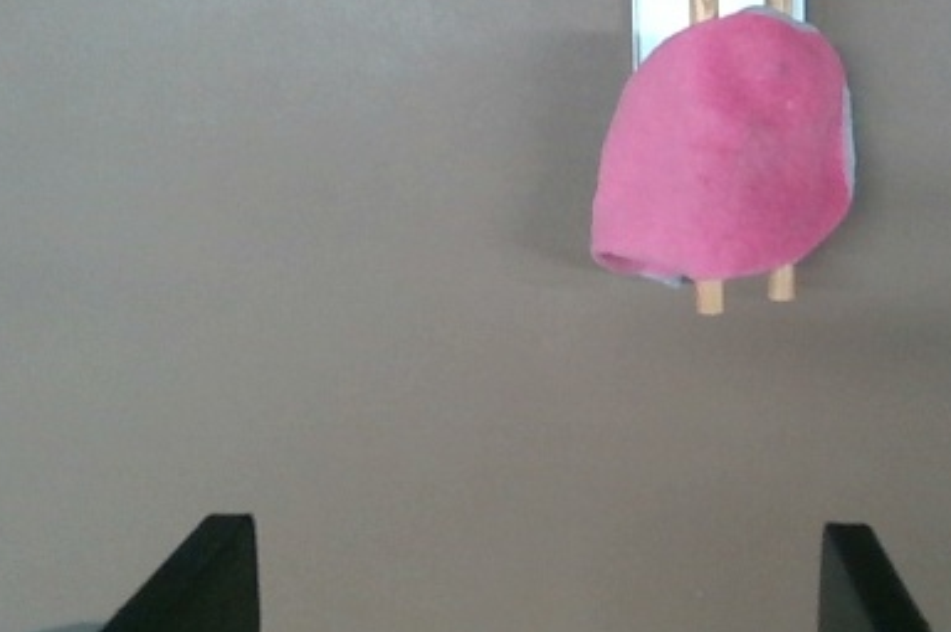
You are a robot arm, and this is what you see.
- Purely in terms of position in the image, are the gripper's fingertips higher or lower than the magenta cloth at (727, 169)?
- The gripper's fingertips are lower in the image.
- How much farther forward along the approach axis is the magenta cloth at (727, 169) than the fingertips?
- Around 33.4 cm to go.
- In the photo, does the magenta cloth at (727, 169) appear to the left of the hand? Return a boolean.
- False
